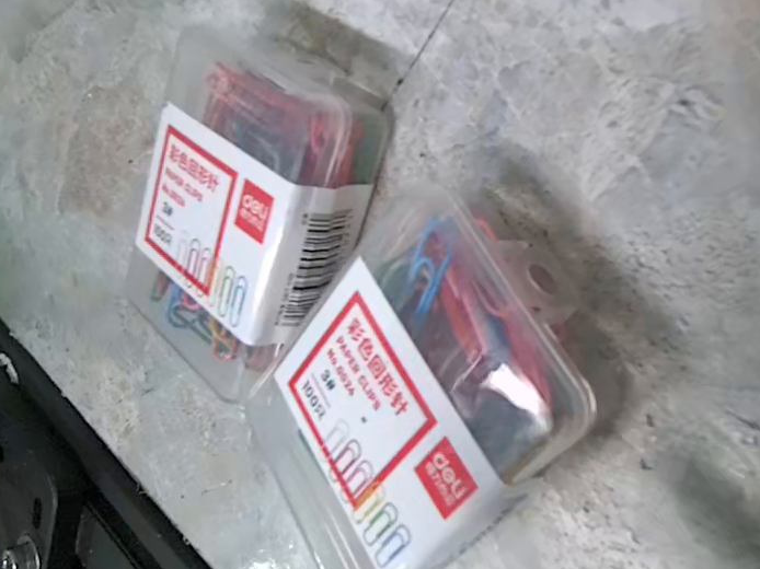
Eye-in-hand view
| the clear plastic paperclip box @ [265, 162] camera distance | 16 cm. |
